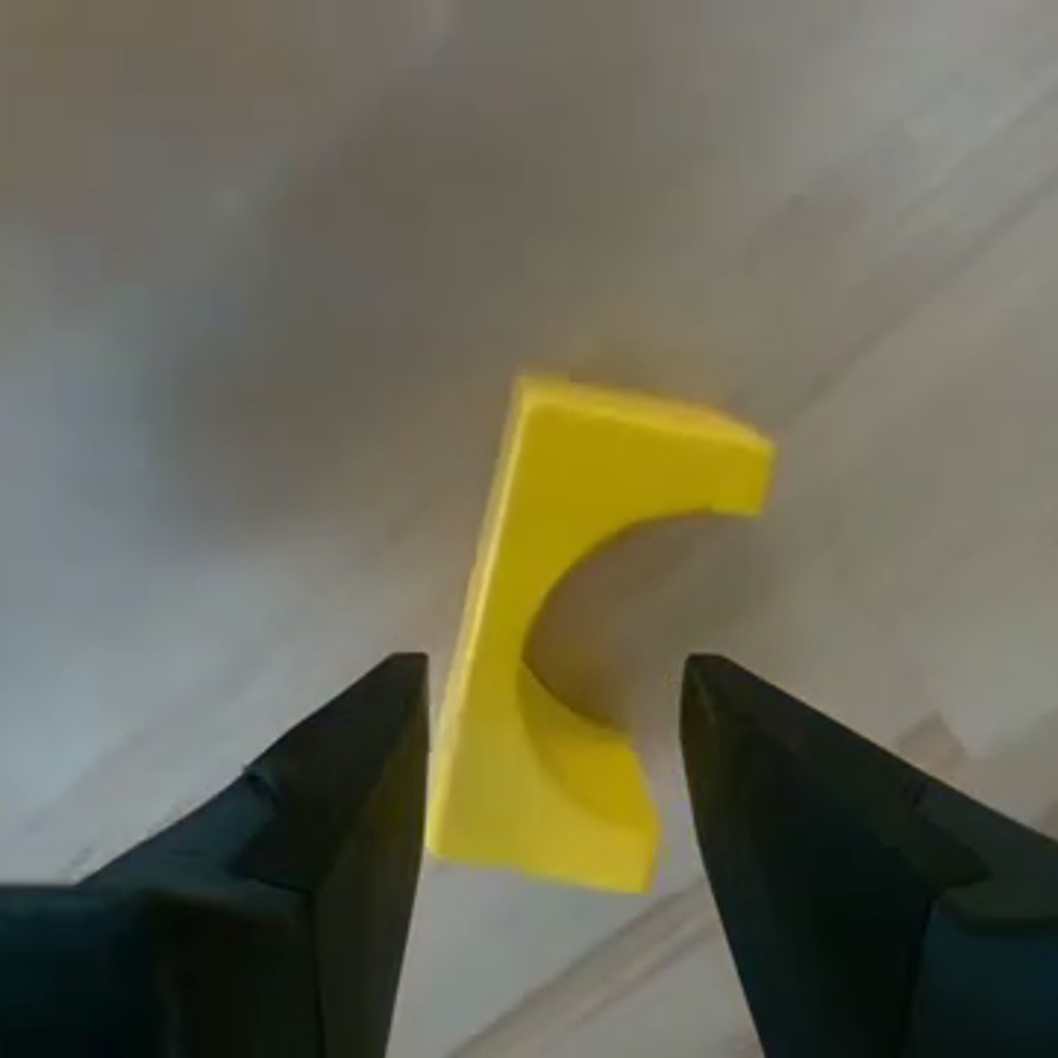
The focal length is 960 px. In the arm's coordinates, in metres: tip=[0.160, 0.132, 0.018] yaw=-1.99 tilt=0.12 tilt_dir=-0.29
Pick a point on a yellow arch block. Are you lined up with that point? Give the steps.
Yellow arch block: at (624, 459)
Where the gripper would land: (554, 610)
Error right in the image ≈ 0.007 m
Error up in the image ≈ 0.027 m
Image right, in the arm's axes = (cos(yaw), sin(yaw)) = (cos(-1.99), sin(-1.99)) = (-0.407, -0.913)
Image up, in the arm's axes = (-sin(yaw), cos(yaw)) = (0.913, -0.407)
Move = error right × image right + error up × image up = 0.007 × (-0.407, -0.913) + 0.027 × (0.913, -0.407) = (0.022, -0.017) m
New position = tip + move = (0.160, 0.132) + (0.022, -0.017) = (0.182, 0.115) m
Length of the move = √(0.022² + (-0.017)²) = 0.028 m
Lined up (within 0.02 m)? 0.028 ≥ 0.02, so no
